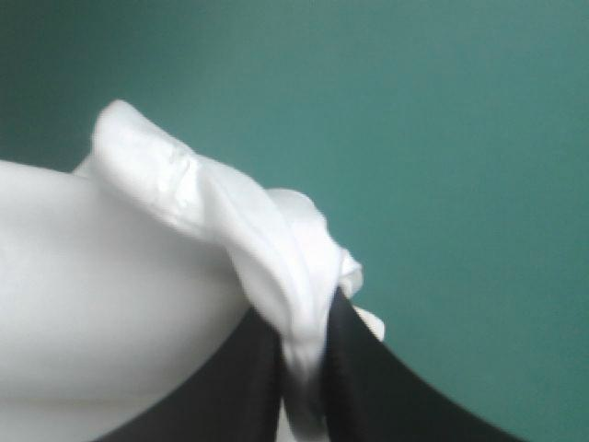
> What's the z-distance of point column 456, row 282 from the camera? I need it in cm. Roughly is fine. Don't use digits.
twenty centimetres
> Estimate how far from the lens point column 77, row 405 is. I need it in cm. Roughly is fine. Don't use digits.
thirteen centimetres
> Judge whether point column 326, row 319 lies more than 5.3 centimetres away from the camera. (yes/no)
yes
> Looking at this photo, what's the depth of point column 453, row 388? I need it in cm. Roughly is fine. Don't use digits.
nineteen centimetres
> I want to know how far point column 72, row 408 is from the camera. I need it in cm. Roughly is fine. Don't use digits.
thirteen centimetres
